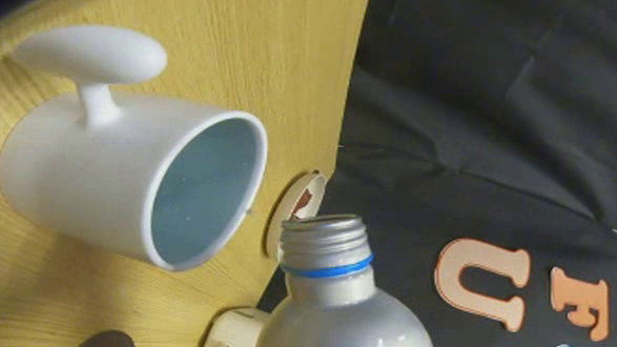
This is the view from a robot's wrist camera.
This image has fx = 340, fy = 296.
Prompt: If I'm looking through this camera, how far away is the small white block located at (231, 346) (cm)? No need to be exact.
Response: 44

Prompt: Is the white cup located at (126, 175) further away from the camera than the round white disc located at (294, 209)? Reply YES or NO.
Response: NO

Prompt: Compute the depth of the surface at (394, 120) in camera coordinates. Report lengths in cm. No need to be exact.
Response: 95

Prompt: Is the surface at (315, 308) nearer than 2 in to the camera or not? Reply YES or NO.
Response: NO

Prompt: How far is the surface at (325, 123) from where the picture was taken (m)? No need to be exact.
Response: 0.64

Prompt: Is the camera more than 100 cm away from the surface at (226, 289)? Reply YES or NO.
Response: NO

